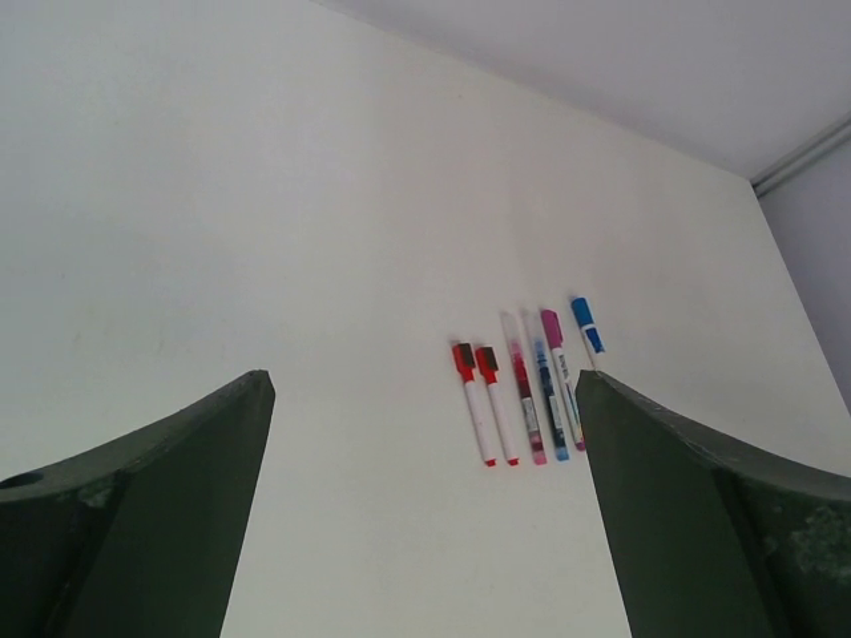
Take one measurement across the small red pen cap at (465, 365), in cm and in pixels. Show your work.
Real span ≈ 3.3 cm
Edge pixels: (460, 342), (469, 380)
Span in pixels = √((469 - 460)² + (380 - 342)²) = 39 px
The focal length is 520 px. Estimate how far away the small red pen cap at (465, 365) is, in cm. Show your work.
Distance = focal length × real span / span in pixels = 520 × 3.3 / 39 = 44.0 cm
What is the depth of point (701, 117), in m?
0.79
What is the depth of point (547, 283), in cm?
54.7
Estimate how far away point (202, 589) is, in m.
0.10
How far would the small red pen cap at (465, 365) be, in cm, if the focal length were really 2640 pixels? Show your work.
Distance = focal length × real span / span in pixels = 2640 × 3.3 / 39 = 223.4 cm
